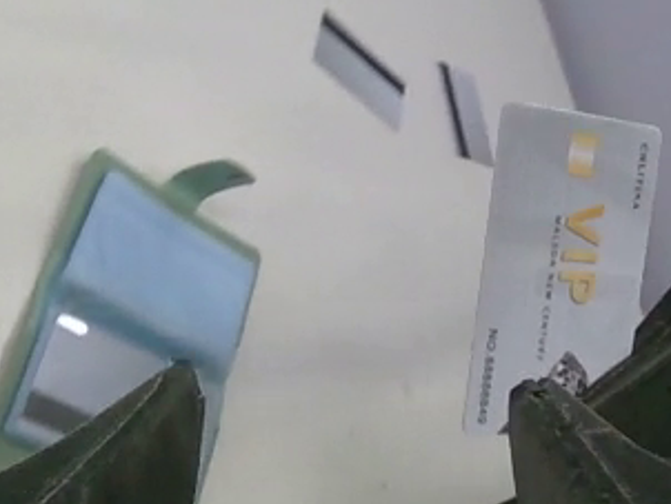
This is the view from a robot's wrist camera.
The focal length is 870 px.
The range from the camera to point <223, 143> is 493 mm.
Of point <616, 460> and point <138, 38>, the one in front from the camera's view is point <616, 460>.
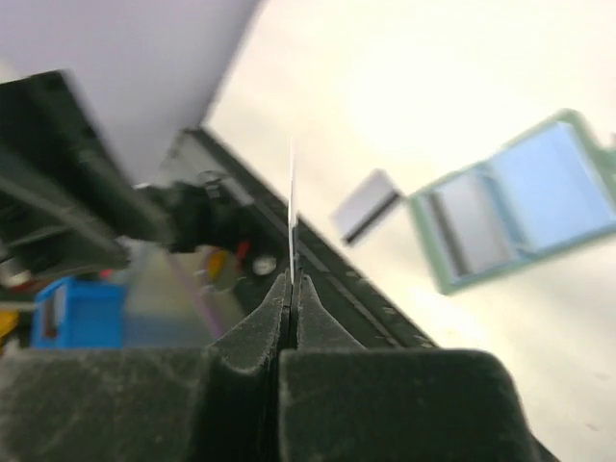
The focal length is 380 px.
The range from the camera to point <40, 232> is 197 mm.
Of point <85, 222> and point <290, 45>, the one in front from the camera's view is point <85, 222>.
